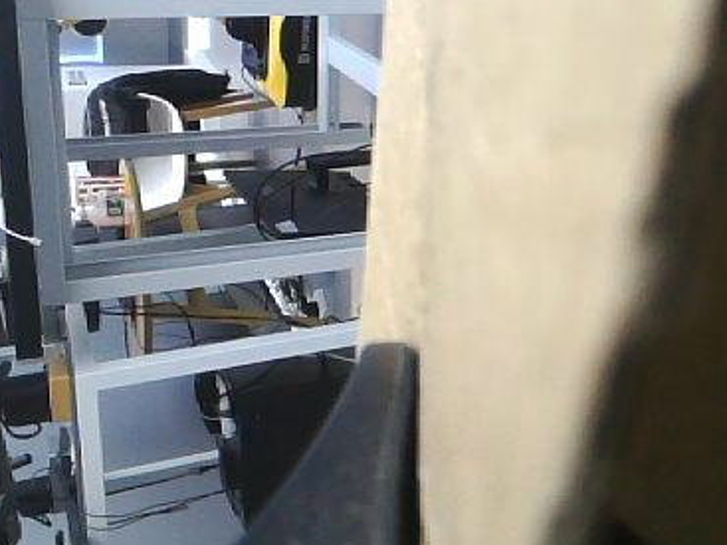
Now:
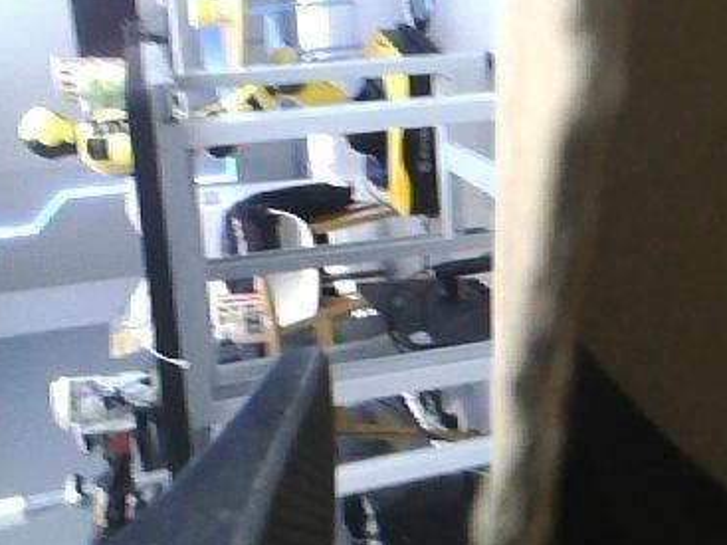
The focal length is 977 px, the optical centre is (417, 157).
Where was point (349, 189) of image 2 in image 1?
[224, 77]
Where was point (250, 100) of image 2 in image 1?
out of view
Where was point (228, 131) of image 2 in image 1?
[97, 6]
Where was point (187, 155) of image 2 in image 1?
[50, 28]
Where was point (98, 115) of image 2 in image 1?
out of view
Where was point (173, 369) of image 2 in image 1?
[23, 246]
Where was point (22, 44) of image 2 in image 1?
out of view
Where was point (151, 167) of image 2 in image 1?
[10, 38]
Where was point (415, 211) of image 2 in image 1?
[290, 102]
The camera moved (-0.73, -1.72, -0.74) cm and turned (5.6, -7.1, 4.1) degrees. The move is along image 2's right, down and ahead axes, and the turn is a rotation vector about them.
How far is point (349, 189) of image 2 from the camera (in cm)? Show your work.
Match in image 1: (224, 77)
Lens distortion: small
With the camera's turn undone = (224, 77) rotated by (-5.6, 7.1, -4.1) degrees = (346, 183)
Shift in y = 183 - 189 = -6 px, too small to triangulate
Estimated depth ≈ 486.6 cm
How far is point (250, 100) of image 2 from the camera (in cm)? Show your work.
Match in image 1: out of view, so can't triangulate
Estimated depth ≈ 359.4 cm
